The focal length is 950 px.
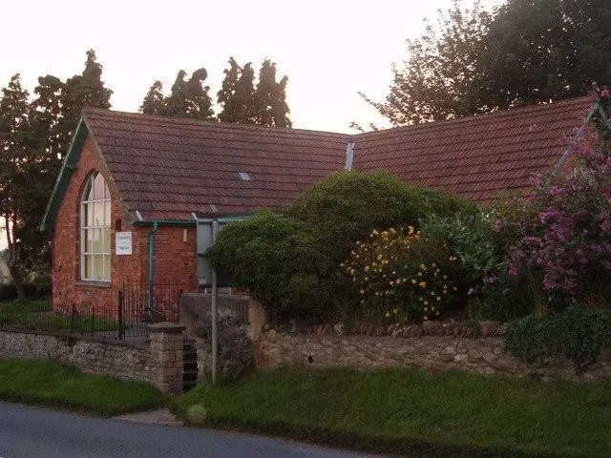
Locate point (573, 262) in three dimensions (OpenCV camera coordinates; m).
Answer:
(3.37, 0.43, 11.99)

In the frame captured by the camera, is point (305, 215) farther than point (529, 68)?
No

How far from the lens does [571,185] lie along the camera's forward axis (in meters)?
12.4

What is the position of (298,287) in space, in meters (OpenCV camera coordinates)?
(-0.11, 0.89, 14.50)

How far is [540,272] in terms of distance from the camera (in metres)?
12.7

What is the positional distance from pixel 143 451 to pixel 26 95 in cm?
2731

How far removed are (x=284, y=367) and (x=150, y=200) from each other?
32.1ft

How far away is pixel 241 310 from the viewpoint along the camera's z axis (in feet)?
58.5

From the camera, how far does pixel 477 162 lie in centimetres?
2459

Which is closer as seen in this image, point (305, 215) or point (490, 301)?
point (490, 301)

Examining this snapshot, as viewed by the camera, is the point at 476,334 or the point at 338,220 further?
the point at 338,220

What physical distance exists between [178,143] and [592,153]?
1604 cm

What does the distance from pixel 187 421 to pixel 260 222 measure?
3.36m

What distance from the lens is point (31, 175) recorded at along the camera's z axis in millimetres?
35719

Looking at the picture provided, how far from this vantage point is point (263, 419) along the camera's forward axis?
13211 mm

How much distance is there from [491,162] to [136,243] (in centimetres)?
913

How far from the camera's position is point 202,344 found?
16.4 meters

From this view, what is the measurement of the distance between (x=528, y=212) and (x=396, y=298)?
2.32 metres

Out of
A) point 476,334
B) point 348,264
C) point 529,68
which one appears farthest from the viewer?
point 529,68

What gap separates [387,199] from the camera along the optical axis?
15930 mm

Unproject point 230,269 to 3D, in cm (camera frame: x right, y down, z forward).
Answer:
(-120, 65, 1529)

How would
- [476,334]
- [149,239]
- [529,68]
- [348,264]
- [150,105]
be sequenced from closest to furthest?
1. [476,334]
2. [348,264]
3. [149,239]
4. [529,68]
5. [150,105]

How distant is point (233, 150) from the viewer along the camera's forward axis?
27.6m
